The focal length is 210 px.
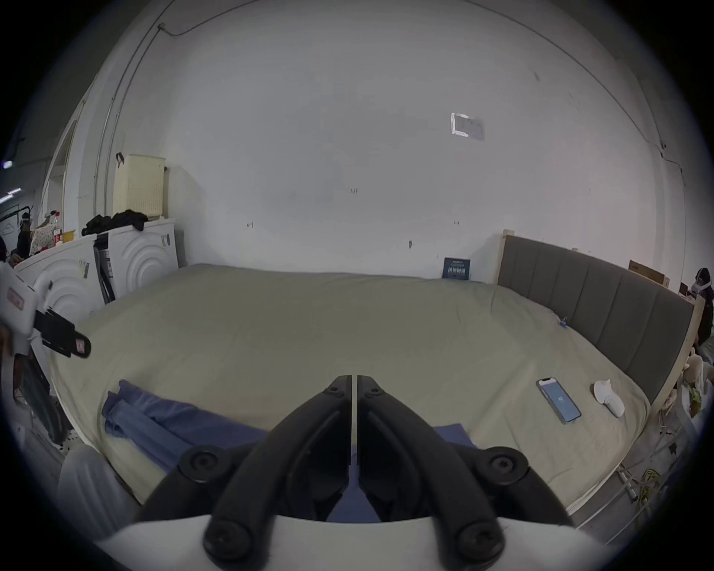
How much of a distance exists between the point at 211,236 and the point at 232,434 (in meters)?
1.382

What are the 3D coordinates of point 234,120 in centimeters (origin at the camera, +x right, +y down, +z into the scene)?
(-80.2, -108.8, 94.9)

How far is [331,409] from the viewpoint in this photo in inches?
2.89

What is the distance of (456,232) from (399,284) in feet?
1.672

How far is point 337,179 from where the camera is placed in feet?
3.547

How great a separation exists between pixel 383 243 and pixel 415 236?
0.193 metres

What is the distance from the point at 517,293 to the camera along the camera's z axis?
0.878m

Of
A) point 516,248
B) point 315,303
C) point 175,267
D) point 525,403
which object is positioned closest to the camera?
point 525,403

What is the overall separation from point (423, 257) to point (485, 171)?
2.240 feet

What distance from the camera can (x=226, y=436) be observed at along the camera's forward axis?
229mm

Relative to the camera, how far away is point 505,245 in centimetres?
103.3

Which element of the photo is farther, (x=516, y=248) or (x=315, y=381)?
(x=516, y=248)

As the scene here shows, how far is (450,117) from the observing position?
3.003 ft

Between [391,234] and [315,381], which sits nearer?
[315,381]

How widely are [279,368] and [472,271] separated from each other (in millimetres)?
1226

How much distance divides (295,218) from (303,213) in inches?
2.28

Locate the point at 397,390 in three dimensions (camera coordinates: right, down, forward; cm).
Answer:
(7.8, 20.3, 37.3)

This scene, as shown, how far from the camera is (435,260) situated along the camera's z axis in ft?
3.932

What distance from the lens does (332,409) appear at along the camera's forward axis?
74mm

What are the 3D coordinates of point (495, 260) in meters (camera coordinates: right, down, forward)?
(0.894, -0.168, 1.174)

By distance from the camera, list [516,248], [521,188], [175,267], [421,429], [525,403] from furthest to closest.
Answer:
[175,267]
[521,188]
[516,248]
[525,403]
[421,429]

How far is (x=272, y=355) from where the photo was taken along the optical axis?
444 millimetres

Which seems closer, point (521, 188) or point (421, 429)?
point (421, 429)
